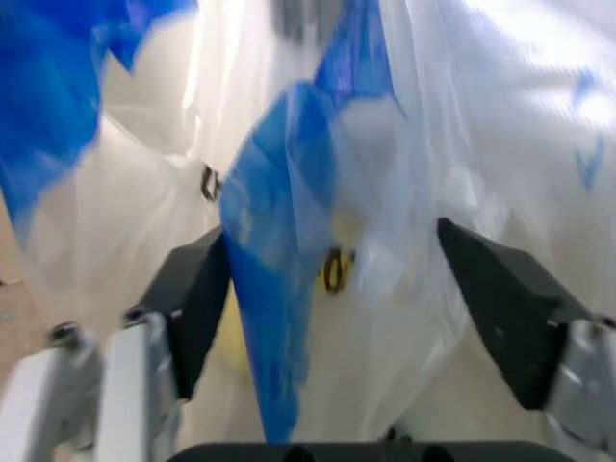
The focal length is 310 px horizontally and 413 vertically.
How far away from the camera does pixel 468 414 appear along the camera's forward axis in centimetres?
17.5

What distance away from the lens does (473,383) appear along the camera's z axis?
0.562 feet

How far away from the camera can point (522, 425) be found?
155 millimetres
